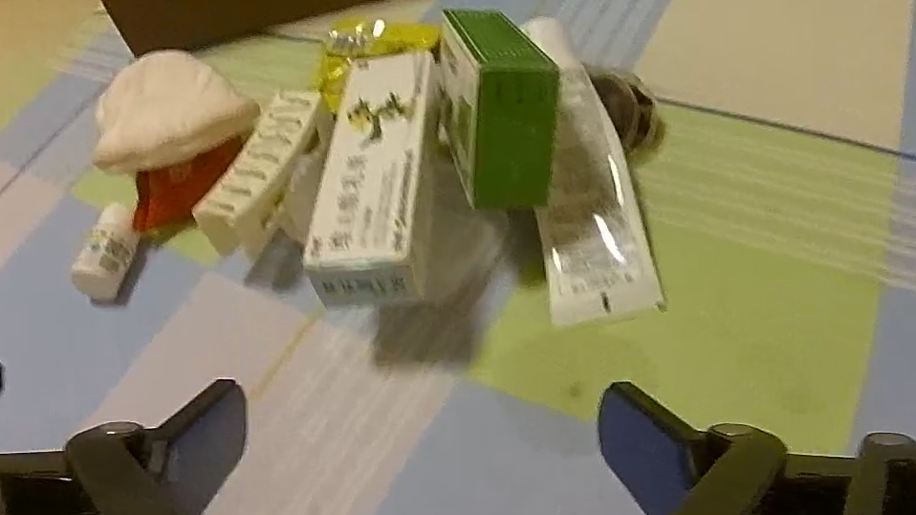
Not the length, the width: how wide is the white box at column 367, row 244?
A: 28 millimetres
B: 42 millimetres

B: 42 millimetres

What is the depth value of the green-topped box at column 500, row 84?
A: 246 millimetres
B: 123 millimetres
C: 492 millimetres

A: 246 millimetres

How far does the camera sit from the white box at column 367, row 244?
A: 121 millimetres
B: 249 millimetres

B: 249 millimetres

